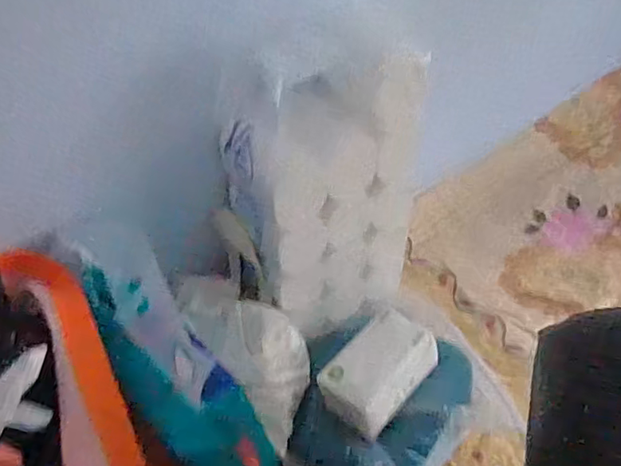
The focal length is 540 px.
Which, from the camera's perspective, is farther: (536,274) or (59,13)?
(536,274)

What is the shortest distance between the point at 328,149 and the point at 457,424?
45.4cm

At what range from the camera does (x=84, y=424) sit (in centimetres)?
49.7

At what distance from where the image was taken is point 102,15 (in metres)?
0.693

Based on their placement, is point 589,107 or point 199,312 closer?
point 199,312

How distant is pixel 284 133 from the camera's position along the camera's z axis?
23.63 inches

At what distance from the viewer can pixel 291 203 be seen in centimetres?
65.6

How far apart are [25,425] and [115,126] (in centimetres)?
38.8

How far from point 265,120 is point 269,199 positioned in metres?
0.087

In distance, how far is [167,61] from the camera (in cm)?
74.6

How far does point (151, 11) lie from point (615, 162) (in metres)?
1.027

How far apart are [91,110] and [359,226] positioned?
369 mm

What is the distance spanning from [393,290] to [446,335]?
124mm

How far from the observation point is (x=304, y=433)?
2.520 ft

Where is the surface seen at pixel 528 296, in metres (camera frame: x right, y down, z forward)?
(0.418, 0.123, 1.012)

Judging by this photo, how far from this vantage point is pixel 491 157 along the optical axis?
3.971 feet

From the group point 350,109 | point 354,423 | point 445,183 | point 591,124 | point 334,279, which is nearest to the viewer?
point 350,109

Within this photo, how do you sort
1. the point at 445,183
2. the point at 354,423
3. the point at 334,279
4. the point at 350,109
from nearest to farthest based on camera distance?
the point at 350,109 → the point at 354,423 → the point at 334,279 → the point at 445,183

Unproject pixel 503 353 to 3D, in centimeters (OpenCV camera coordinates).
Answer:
(34.6, 21.5, 93.5)

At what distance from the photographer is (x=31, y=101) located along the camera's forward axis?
0.656 meters

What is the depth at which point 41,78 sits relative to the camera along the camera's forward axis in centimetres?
66.2

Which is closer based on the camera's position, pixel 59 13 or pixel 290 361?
pixel 59 13

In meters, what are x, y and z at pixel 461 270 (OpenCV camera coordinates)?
(0.299, 0.077, 1.052)
